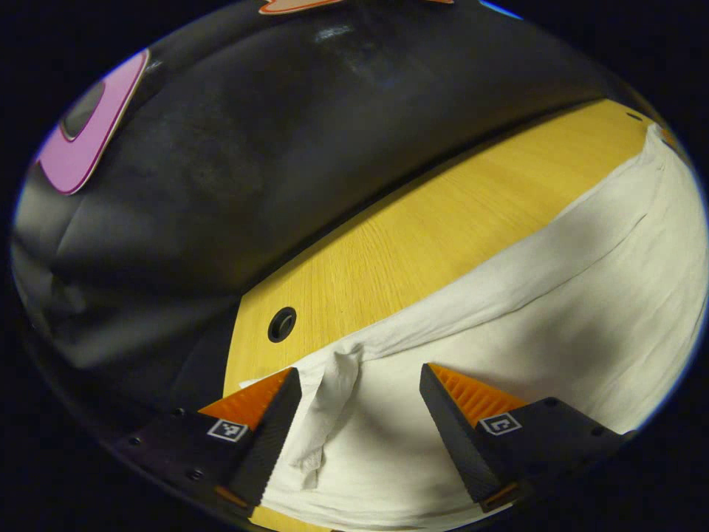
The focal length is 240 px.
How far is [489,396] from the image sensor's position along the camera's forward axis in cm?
8.5

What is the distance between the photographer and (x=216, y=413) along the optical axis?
0.073 meters

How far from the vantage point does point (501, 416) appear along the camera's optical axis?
6.2 cm

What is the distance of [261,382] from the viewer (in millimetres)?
116

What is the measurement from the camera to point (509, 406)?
0.072 meters

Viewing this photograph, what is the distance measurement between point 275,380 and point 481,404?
11.2 cm

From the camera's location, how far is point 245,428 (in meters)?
0.065

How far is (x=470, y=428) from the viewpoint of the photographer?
0.064m

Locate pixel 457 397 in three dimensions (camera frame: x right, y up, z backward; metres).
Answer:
(0.051, -0.074, -0.092)

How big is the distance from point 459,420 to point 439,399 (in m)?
0.029

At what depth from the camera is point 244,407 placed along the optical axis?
0.275 ft

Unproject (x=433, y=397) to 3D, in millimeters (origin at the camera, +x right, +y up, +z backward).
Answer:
(45, -85, -110)

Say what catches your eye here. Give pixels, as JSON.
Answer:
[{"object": "wooden table", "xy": [404, 237]}, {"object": "trousers", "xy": [552, 310]}]
